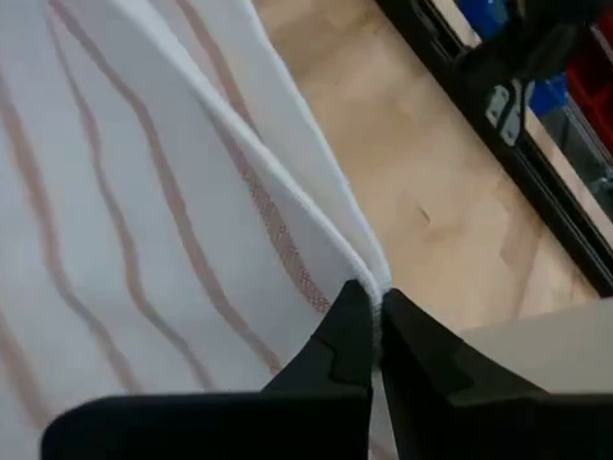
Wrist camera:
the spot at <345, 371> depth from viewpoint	6.2 cm.
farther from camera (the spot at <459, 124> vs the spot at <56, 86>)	The spot at <459, 124>.
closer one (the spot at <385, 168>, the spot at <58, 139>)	The spot at <58, 139>.
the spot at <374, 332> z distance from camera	8.6 cm.
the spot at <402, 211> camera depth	34.4 cm.
